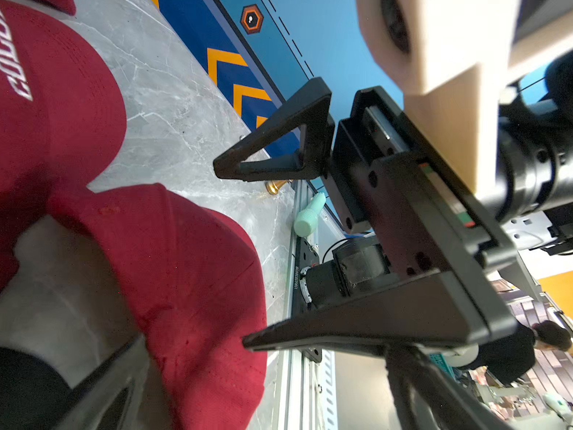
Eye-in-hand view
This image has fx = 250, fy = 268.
Prompt: what is distance of the red COLORADO cap at [28, 122] to the camera
Use metres. Digits only.
Response: 0.142

Prompt: how much to nudge the hand left or right for the red COLORADO cap at [28, 122]
Use metres. Digits only. Use signs: + is right.
Response: -0.141

Prompt: Can you tell me the distance from the gripper's fingers to the teal handle (metres)? Digits only.
Response: 0.394

